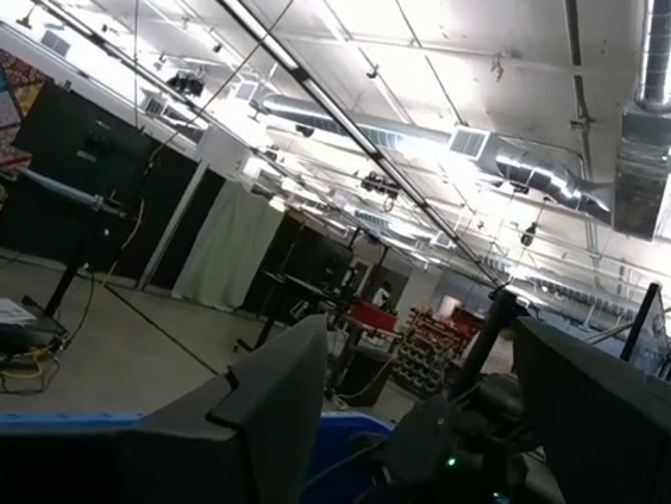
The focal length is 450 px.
Seen from the camera, the point at (557, 469) lies at a depth of 0.08 m.
Seen from the camera, the point at (256, 210) lies at a depth of 5.25 m.
Seen from the camera, the point at (130, 263) lies at a depth of 4.79 m.
Seen from the camera, the point at (206, 224) lies at a depth of 5.02 m.
